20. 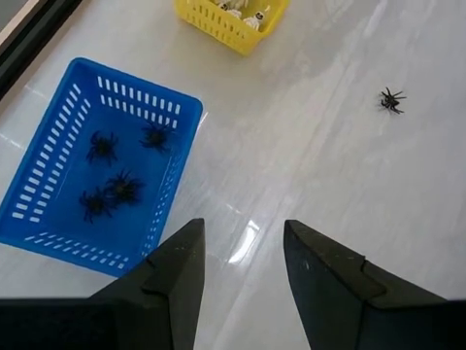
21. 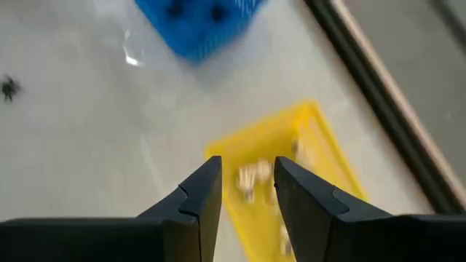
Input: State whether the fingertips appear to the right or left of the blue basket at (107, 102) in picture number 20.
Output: Right.
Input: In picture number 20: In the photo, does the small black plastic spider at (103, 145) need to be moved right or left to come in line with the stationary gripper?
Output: Right.
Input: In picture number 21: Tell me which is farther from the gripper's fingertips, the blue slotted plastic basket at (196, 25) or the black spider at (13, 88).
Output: The black spider.
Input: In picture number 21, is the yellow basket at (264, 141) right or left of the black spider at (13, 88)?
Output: Right.
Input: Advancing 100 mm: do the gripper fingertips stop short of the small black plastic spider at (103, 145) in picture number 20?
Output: Yes.
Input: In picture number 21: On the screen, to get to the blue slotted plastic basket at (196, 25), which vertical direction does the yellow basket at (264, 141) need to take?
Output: Up.
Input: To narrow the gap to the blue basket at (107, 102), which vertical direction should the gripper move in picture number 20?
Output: Up.
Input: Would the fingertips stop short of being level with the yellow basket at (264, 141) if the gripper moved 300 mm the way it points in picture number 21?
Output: No.
